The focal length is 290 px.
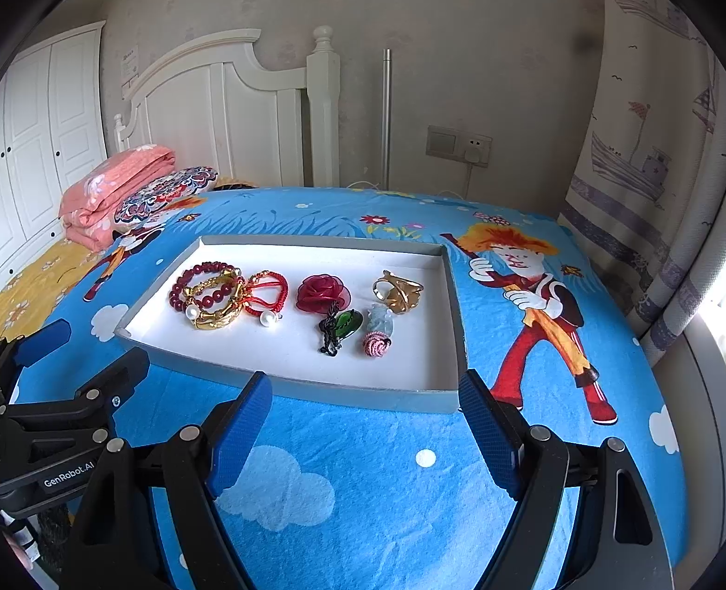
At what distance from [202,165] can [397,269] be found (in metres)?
1.10

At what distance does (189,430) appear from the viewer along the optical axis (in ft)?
0.21

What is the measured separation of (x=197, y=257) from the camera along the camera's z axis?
0.987 feet

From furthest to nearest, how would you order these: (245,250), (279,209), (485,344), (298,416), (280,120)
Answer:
(280,120)
(279,209)
(245,250)
(485,344)
(298,416)

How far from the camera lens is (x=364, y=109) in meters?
0.70

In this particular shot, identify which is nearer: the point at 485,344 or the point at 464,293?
the point at 485,344

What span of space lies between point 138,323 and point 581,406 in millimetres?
402

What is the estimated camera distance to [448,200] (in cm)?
48.0

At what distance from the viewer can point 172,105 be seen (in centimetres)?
82.9

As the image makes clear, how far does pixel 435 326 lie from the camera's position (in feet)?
0.77

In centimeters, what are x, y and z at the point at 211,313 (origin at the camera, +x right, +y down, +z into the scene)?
(-13.9, 1.6, 23.8)

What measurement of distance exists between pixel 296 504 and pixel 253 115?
1.02 meters

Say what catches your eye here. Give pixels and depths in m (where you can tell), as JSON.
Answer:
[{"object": "pale jade charm", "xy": [381, 320], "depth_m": 0.224}, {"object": "shallow white box tray", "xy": [364, 395], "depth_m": 0.165}, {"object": "pearl", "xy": [268, 318], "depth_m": 0.233}, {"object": "dark red bead bracelet", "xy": [179, 293]}, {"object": "green pendant", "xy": [346, 325], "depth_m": 0.229}, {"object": "gold ring", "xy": [399, 290]}]

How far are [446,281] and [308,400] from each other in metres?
0.16

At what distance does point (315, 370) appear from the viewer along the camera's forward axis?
204 mm

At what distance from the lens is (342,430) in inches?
6.65

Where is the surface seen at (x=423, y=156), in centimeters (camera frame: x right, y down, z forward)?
(16.8, -39.0, 72.5)

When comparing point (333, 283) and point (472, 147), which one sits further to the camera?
point (472, 147)
